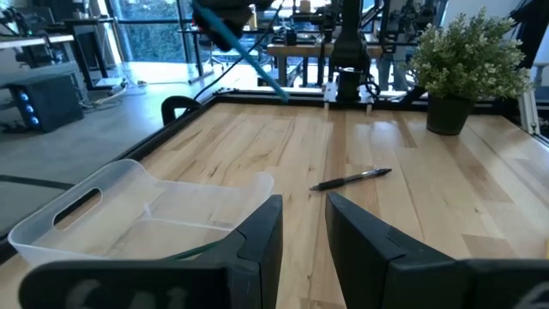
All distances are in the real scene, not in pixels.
What is the distance between pixel (105, 70) and pixel (59, 166), measured point to point? -> I'd say 89.8 in.
Estimate the camera's range to pixel (353, 40). -> Depth: 24.9 in.
Guess how far pixel (375, 287) is from the lens. -> It's 2.5 in away.
From the camera, how far is pixel (105, 70)? -> Maybe 155.4 in.
Tell me the distance from the viewpoint to pixel (496, 193). -> Maybe 15.4 in.
